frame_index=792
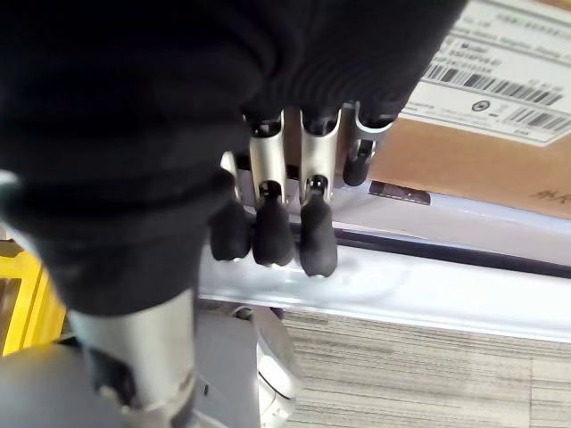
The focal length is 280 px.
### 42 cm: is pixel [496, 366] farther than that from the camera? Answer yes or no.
yes

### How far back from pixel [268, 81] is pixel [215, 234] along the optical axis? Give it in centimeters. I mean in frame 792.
3.6 cm

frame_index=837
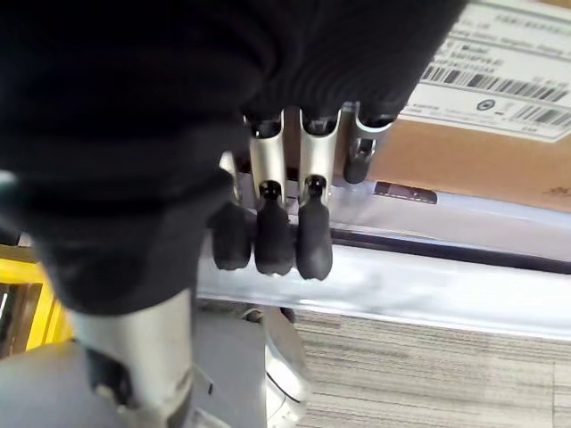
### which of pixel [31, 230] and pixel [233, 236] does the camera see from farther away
pixel [233, 236]

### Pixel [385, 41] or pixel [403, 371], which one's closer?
pixel [385, 41]

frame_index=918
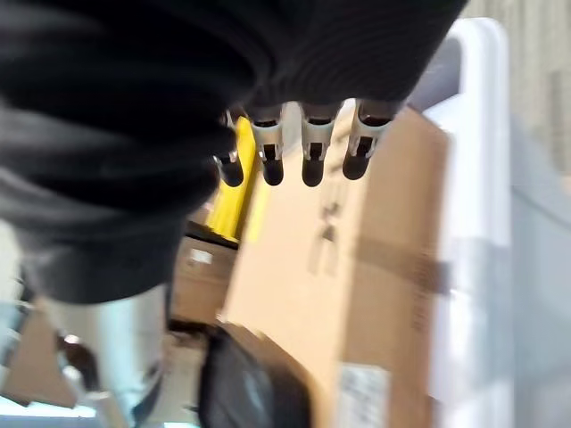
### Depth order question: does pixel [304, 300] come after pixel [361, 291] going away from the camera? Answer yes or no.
yes

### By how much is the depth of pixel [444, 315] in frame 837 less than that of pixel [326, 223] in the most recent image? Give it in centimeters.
14.6 cm

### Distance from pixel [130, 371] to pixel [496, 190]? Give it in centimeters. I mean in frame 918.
27.9 cm

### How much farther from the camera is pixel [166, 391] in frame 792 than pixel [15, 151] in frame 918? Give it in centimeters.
2.5 cm

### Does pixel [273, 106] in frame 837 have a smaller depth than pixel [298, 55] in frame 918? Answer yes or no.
no

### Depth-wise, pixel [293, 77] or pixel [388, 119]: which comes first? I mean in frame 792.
pixel [293, 77]

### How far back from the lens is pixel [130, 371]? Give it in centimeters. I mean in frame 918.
7.6 cm

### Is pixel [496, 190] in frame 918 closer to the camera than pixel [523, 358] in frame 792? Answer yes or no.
yes

